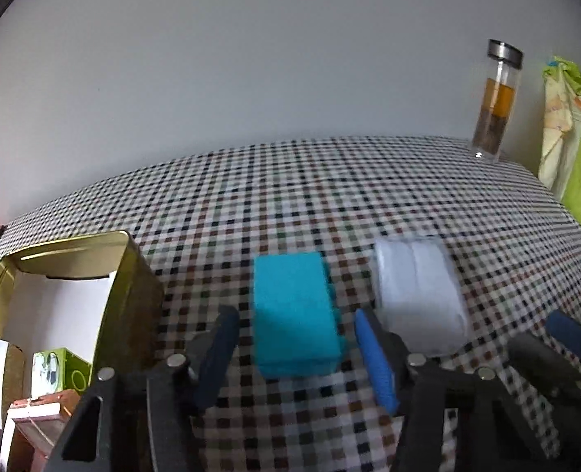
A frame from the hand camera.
[request] Is the point at <176, 243> located more distant from the camera compared to the teal block @ <294, 316>?
[reply] yes
[request] For this image, is the gold tin @ <132, 287> less than 7 inches away from the camera?
[reply] yes
[request] The point at <386, 211> farther than the point at <255, 325> by? Measure in inches. No need to be exact. Reply in plain English.
[reply] Relative to the camera, the point at <386, 211> is deeper than the point at <255, 325> by 4 inches.
[request] Need depth of the point at <291, 281> from the camera. Measure in inches. No need to be exact. Reply in plain English.
[reply] From the look of it, the point at <291, 281> is 5 inches from the camera.
